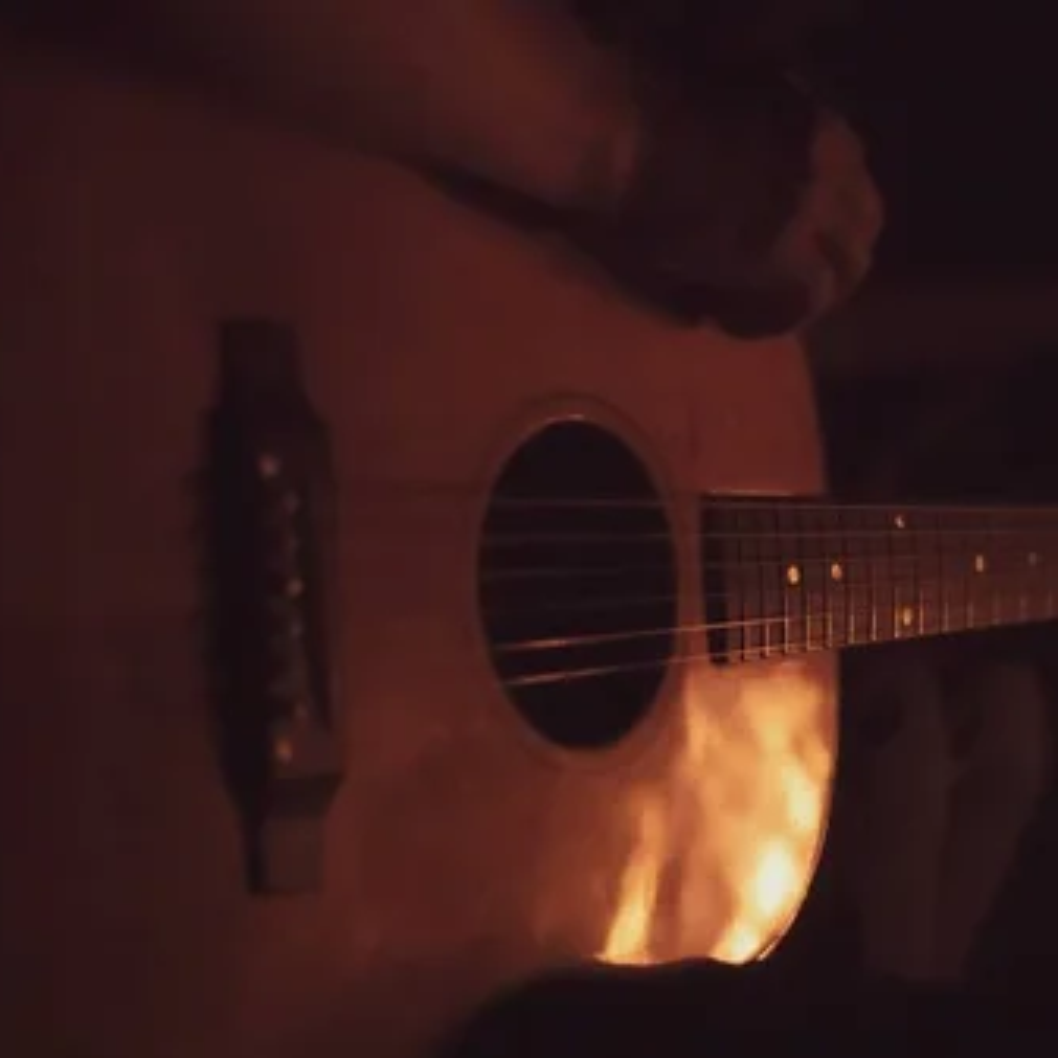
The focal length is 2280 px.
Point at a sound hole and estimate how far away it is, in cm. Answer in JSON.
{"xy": [579, 585], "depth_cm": 73.7}
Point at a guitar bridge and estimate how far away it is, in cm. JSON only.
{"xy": [271, 604], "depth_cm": 59.8}
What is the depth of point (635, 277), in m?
0.744
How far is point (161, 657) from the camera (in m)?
0.582
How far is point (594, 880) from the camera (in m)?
0.700
